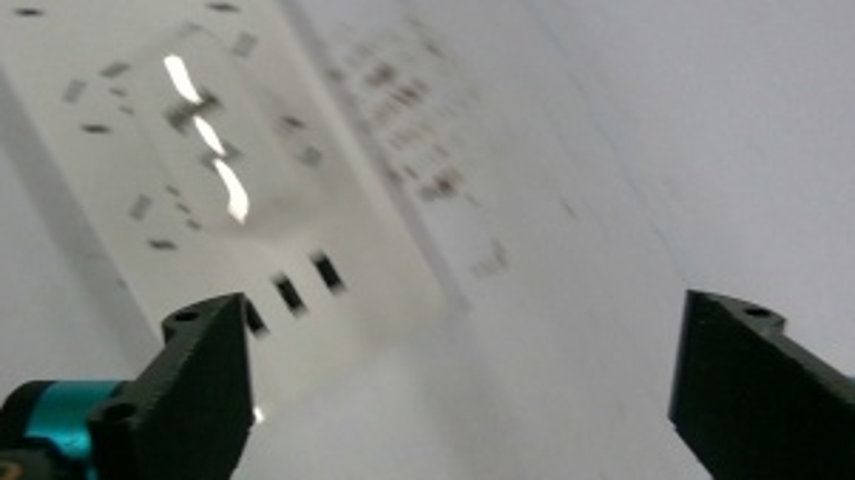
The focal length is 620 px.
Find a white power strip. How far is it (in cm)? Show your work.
Pixel: (222, 177)
Opposite edges: (76, 201), (314, 61)
Span in the image = sqrt((314 - 76)**2 + (201 - 61)**2) = 276 px
Actual span ~ 8.6 cm
Distance from the camera = focal length * actual span / span in the image = 620 * 8.6 / 276 = 19.3 cm
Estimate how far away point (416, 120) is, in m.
0.22
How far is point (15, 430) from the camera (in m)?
0.07
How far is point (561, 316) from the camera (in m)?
0.23
